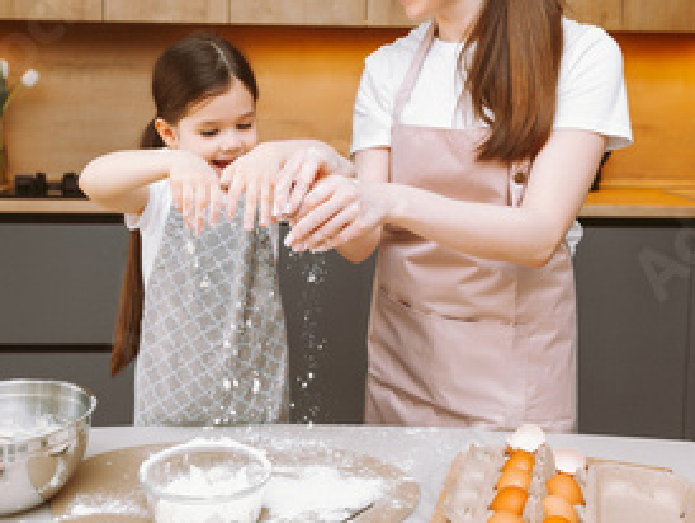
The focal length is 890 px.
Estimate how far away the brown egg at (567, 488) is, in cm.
87.2
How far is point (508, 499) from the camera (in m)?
0.834
